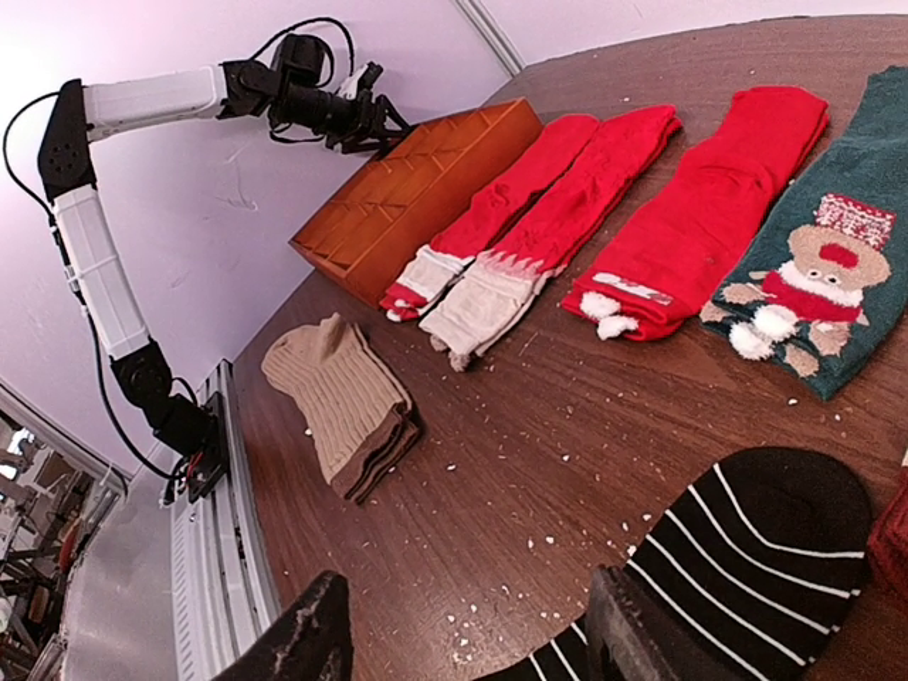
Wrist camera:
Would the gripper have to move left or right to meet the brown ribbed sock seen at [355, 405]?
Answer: left
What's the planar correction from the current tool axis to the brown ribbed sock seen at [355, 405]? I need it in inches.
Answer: left by 3.3 / down by 4.1
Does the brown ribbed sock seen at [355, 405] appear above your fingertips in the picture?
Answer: yes
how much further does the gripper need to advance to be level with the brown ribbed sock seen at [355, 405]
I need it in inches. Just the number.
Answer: 9.8
